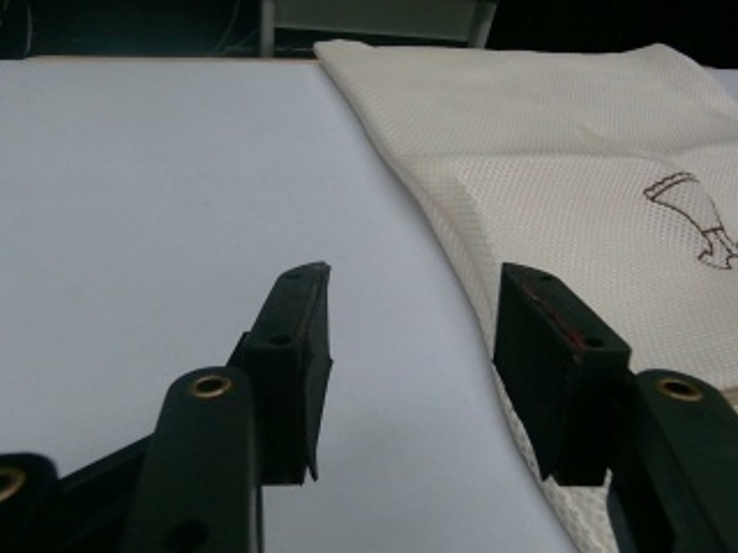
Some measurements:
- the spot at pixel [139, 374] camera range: 19.7cm
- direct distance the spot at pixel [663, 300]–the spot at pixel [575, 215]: 7.0cm
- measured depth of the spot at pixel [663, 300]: 27.5cm
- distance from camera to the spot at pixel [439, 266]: 27.1cm
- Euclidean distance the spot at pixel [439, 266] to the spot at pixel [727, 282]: 17.6cm
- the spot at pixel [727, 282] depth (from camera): 29.4cm
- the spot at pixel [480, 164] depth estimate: 30.6cm
